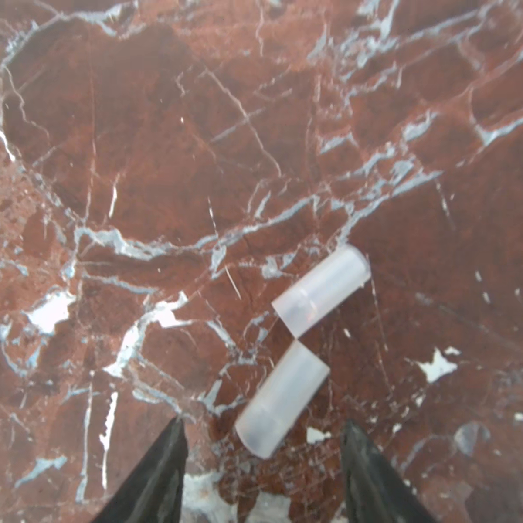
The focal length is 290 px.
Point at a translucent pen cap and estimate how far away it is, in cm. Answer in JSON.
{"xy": [265, 422], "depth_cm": 10.7}
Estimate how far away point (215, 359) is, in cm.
11.6
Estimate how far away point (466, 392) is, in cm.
10.4
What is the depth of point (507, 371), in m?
0.104
